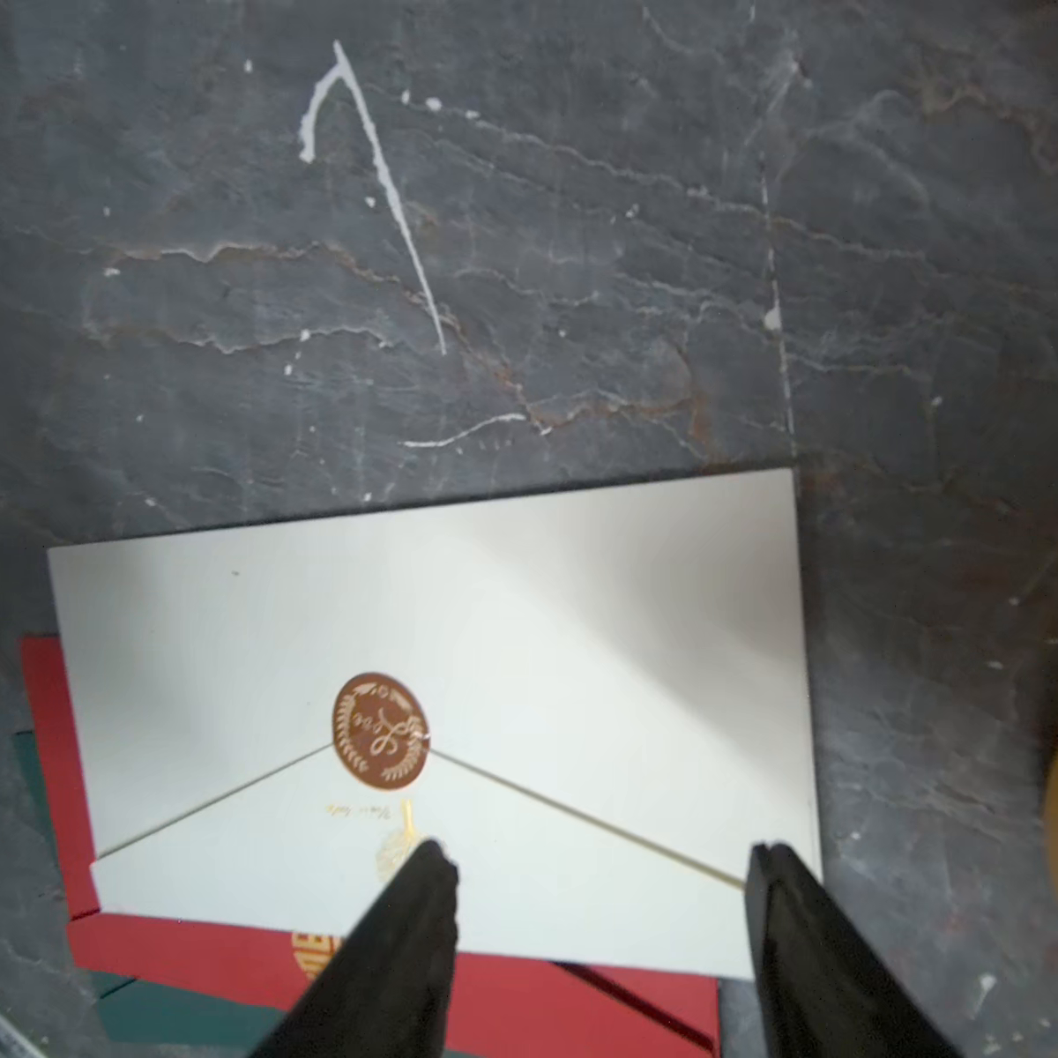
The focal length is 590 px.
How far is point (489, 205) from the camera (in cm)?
13.1
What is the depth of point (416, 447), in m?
0.145
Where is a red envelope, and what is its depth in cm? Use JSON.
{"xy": [532, 1008], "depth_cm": 16.2}
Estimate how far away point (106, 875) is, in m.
0.191
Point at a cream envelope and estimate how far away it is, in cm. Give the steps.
Location: (580, 629)
Edge pixels: (420, 509), (468, 950)
Size in the image = √((468 − 420)² + (950 − 509)²) = 444 px
True size ≈ 11.4 cm
Depth = focal length × true size / size in the image = 590 × 11.4 / 444 = 15.1 cm
